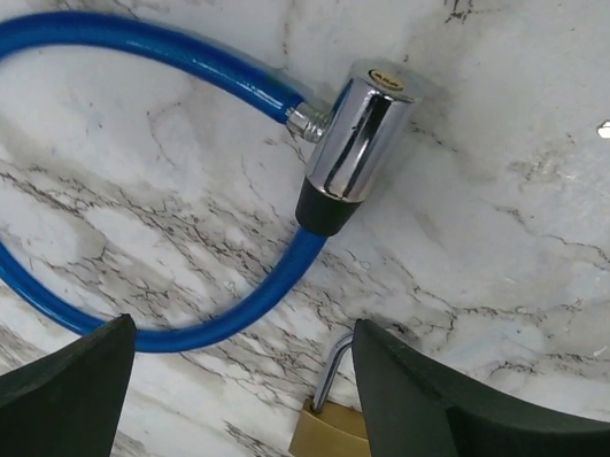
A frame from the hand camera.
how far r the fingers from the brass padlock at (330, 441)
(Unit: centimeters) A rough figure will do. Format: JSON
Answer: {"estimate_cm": 13}
